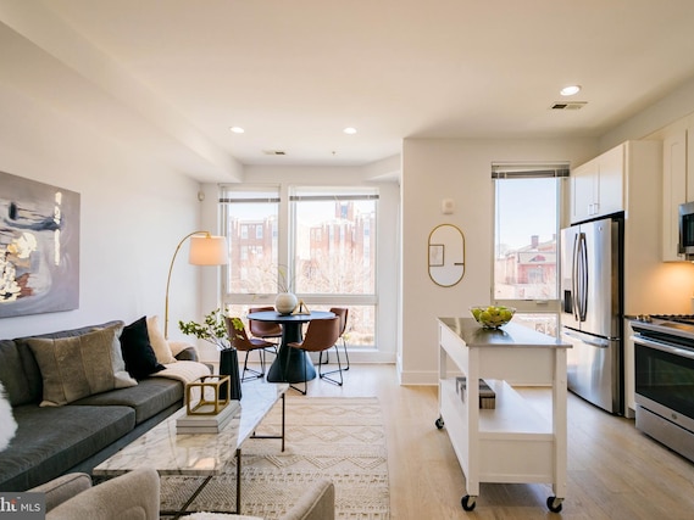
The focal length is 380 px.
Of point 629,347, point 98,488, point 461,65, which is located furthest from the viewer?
point 629,347

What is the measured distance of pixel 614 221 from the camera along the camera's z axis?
3.40 m

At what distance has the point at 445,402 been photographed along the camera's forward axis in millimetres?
2832

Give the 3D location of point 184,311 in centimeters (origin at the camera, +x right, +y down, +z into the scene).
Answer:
(-209, 66, 497)

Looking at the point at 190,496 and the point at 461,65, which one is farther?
the point at 461,65

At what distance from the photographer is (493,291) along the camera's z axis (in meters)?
4.38

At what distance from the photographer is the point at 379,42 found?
2.46 meters

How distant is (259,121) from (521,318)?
3.58m

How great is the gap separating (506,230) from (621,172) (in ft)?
4.22

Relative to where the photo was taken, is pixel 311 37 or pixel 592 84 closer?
pixel 311 37

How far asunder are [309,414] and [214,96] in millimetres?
2876

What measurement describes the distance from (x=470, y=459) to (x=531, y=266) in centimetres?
291

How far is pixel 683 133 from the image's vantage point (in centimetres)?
302

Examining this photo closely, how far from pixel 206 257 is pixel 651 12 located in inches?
157

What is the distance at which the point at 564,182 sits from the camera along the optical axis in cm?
436

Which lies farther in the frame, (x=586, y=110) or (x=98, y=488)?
(x=586, y=110)

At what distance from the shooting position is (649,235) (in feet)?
10.8

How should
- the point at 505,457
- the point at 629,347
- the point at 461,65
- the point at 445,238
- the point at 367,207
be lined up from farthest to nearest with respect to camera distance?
the point at 367,207, the point at 445,238, the point at 629,347, the point at 461,65, the point at 505,457

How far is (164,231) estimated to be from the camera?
173 inches

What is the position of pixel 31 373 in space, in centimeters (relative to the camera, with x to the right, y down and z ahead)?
(-192, 69, 235)

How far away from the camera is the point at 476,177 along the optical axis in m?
4.29

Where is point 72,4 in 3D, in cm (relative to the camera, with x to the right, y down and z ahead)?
(-148, -138, 208)

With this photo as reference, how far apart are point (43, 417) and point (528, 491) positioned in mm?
2777
